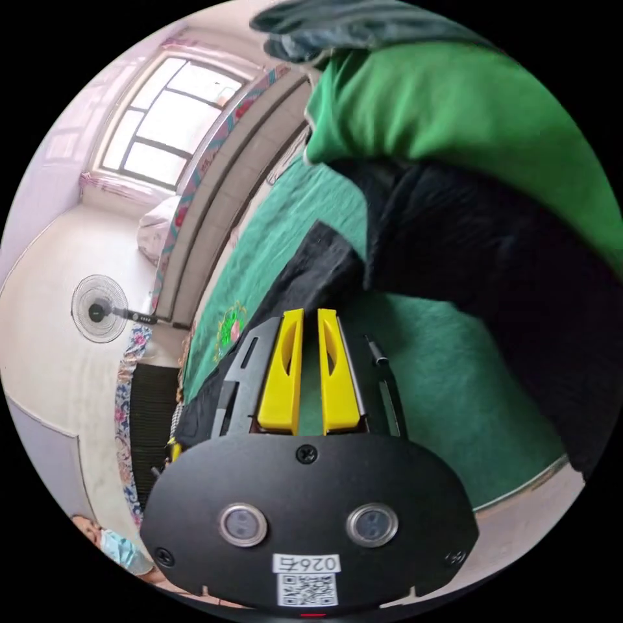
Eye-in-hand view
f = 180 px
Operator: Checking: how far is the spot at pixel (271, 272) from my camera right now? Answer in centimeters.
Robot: The spot at pixel (271, 272) sits about 48 centimeters away.
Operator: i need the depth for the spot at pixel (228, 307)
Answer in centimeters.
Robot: 71 centimeters from the camera.
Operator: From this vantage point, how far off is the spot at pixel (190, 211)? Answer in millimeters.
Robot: Close to 1275 millimeters.
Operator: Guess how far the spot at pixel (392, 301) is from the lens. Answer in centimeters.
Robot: I'd estimate 23 centimeters.
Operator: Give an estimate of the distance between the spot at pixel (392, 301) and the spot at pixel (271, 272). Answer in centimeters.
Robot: 34 centimeters or so.
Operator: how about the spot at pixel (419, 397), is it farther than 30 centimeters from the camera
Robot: No.
